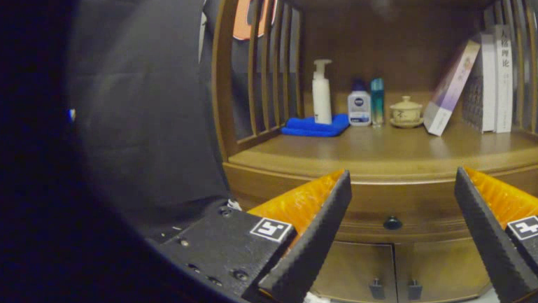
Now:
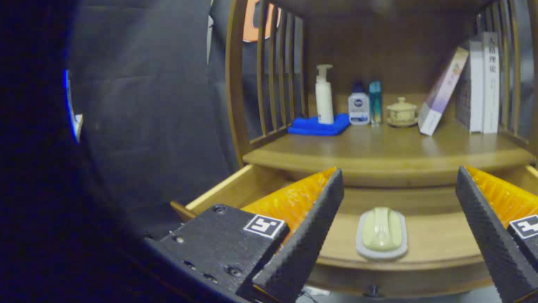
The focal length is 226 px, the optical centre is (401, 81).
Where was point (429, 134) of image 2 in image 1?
[438, 134]
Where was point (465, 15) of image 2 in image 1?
[472, 10]
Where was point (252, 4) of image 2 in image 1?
[246, 0]
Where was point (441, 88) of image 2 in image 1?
[450, 84]
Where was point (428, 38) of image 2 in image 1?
[433, 33]
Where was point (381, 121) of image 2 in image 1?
[383, 121]
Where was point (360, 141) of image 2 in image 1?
[361, 143]
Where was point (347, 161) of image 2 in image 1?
[346, 163]
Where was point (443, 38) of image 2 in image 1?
[450, 33]
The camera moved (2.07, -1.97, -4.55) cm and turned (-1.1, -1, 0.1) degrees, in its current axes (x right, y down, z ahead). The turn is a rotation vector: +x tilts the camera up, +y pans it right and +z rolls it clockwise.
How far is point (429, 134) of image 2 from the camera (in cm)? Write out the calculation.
Match in image 1: (438, 134)
Lens distortion: too large to triangulate
Depth ~ 50.6 cm
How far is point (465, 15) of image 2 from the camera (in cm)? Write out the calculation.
Match in image 1: (472, 10)
Lens distortion: too large to triangulate
Depth ~ 64.1 cm
